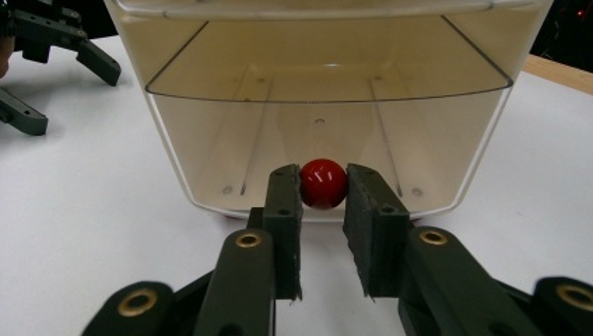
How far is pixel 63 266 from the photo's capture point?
14.8 cm

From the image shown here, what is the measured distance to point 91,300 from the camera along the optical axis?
0.135 metres

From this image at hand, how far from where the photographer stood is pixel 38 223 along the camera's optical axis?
0.169 metres

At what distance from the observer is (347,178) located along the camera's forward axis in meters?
0.103

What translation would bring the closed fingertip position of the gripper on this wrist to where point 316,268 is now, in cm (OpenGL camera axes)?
(0.1, -4.1, -3.0)

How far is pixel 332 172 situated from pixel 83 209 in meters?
0.157

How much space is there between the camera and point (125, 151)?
0.707ft

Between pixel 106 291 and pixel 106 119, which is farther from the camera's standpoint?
pixel 106 119

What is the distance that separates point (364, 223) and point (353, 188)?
16 millimetres

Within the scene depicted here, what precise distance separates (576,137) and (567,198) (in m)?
0.069

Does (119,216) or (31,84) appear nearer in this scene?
(119,216)

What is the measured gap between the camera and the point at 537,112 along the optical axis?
234 mm

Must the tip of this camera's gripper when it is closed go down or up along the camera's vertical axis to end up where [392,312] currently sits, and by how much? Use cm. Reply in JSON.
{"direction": "down", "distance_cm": 5.4}

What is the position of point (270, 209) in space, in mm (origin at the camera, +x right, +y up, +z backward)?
(-6, -10, -75)

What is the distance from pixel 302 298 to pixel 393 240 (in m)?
0.073

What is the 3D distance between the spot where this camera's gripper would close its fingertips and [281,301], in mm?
57

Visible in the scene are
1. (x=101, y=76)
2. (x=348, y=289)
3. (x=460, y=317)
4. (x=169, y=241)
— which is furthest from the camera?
(x=101, y=76)

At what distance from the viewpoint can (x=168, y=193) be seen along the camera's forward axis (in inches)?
7.21

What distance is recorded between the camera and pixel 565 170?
0.608 feet

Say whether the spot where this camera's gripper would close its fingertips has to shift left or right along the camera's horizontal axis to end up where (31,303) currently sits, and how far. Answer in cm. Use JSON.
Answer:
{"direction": "left", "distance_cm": 12.7}

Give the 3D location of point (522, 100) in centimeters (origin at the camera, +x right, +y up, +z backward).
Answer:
(18.6, 5.5, -24.7)

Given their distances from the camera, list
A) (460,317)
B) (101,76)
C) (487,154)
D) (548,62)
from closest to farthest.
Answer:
(460,317), (487,154), (101,76), (548,62)

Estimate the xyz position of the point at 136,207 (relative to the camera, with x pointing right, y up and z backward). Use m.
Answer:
(-0.093, -0.023, -0.176)

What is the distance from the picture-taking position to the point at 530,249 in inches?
5.74

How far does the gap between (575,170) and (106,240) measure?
0.901ft

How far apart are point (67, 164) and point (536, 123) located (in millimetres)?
336
